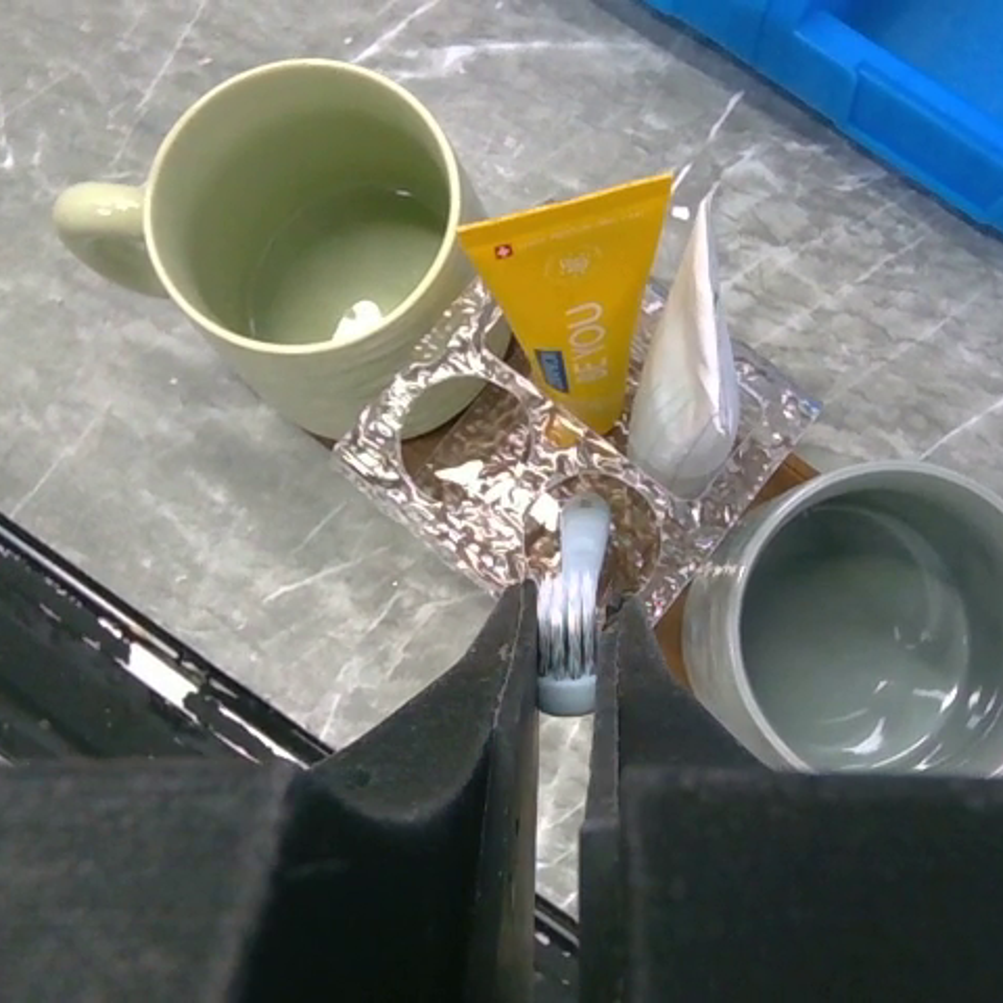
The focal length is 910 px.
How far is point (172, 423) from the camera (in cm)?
36.3
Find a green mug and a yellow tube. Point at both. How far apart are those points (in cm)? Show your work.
Green mug: at (304, 203), depth ≈ 31.6 cm
Yellow tube: at (561, 255), depth ≈ 20.0 cm
Difference across the image ≈ 10.8 cm
Depth difference = 31.6 - 20.0 = 11.6 cm
Distance = √(difference across the image² + depth difference²) = √(10.8² + 11.6²) = 15.8 cm
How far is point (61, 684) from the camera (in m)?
0.344
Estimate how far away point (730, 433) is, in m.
0.177
